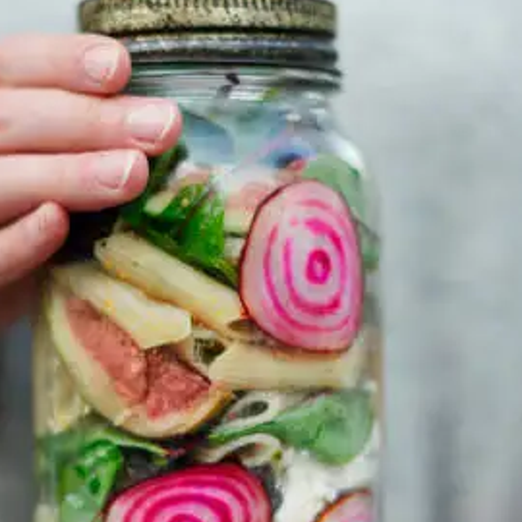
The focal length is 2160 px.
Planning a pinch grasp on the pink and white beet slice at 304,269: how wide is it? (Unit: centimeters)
3.2 centimeters

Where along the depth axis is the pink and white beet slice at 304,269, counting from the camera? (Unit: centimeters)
55.9 centimeters

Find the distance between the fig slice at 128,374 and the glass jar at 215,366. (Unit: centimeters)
2.4 centimeters

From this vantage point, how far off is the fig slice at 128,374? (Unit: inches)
22.2 inches

